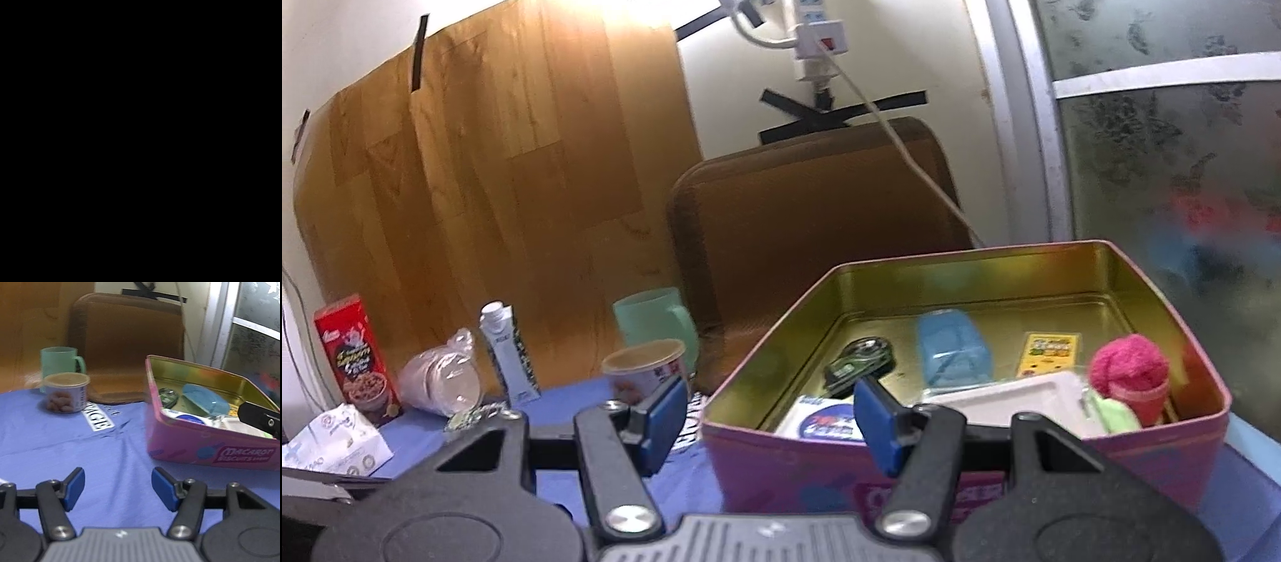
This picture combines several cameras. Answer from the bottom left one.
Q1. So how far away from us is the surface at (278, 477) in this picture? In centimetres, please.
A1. The surface at (278, 477) sits about 27.9 centimetres away.

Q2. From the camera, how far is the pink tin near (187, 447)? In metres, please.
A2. The pink tin near (187, 447) sits about 0.257 metres away.

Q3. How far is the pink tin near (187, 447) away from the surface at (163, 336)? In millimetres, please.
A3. It's about 392 millimetres.

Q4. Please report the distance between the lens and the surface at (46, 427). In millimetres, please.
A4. The surface at (46, 427) sits about 285 millimetres away.

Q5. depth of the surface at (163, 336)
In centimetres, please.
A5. It's about 53.5 centimetres away.

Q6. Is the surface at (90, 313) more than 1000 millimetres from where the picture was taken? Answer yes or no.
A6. no

